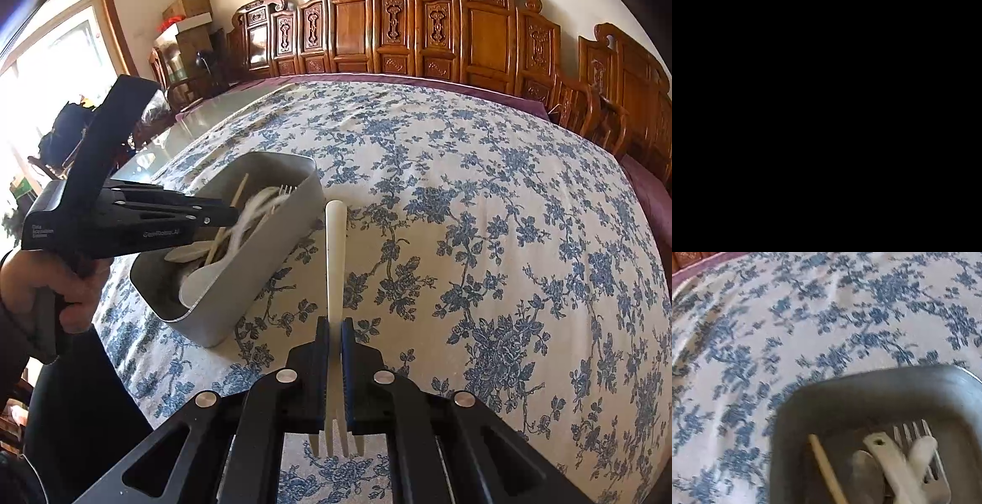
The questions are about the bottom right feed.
<question>From the camera, how far is the spot at (947, 447) (mm)? Number only.</question>
<answer>181</answer>
<question>At what distance from the camera does the spot at (950, 467) appear (mm)? Number only.</question>
<answer>172</answer>
<question>Looking at this photo, what's the depth of the spot at (761, 476) (mm)? Number only.</question>
<answer>208</answer>
<question>Please determine how far apart the spot at (947, 311) and the spot at (969, 410) are. Report lengths in mm. Number only.</question>
<answer>157</answer>
<question>Compute the depth of the spot at (969, 410) in camera coordinates. Report lengths in mm. Number only.</question>
<answer>170</answer>
<question>Check if the spot at (947, 311) is closer to camera than the spot at (836, 300).</question>
<answer>yes</answer>
<question>Please compute the straight-line distance between the spot at (950, 467) and the spot at (761, 476). Report lengths in mm. Number only.</question>
<answer>135</answer>
<question>Please give distance of the spot at (836, 300) from the spot at (947, 447). Report lengths in mm. Number only.</question>
<answer>231</answer>
